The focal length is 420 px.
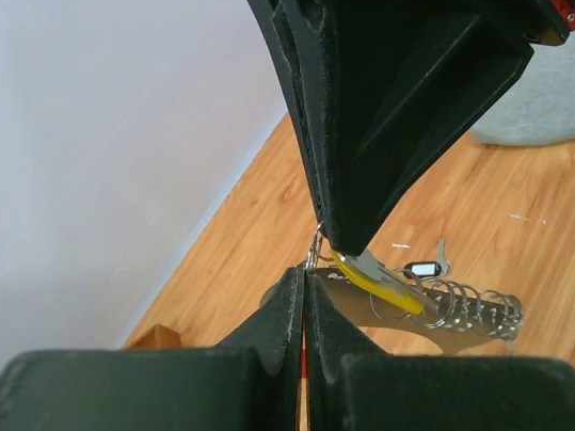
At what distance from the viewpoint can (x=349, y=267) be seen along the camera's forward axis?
156mm

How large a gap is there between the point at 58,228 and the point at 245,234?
0.304 m

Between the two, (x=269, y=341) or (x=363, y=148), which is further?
(x=363, y=148)

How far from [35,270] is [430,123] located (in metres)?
0.721

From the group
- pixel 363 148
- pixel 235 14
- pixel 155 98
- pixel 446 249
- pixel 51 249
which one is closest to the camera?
pixel 363 148

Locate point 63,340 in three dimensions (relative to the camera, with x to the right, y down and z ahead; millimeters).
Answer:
(-390, 218, 730)

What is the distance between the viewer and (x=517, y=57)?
112mm

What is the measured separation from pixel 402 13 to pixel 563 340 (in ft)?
1.336

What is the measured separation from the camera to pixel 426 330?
18.2 centimetres

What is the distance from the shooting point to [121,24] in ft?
2.200

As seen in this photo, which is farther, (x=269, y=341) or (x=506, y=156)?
(x=506, y=156)

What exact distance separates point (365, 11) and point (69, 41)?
67.0 cm

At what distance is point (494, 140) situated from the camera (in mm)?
536

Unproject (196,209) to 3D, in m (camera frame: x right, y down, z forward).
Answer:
(-0.177, -0.011, 0.828)

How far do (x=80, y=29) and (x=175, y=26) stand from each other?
151 millimetres

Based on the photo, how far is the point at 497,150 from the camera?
1.774 feet

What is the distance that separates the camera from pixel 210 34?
76.3 cm

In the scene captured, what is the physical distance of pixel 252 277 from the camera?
0.680 metres

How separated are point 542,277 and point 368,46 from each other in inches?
16.66

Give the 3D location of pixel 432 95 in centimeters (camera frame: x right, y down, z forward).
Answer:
(4.3, -3.5, 12.1)

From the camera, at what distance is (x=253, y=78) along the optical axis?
83.7cm

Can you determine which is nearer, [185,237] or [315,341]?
[315,341]

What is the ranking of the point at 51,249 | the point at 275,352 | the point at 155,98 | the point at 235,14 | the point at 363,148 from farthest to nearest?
the point at 235,14 → the point at 155,98 → the point at 51,249 → the point at 363,148 → the point at 275,352
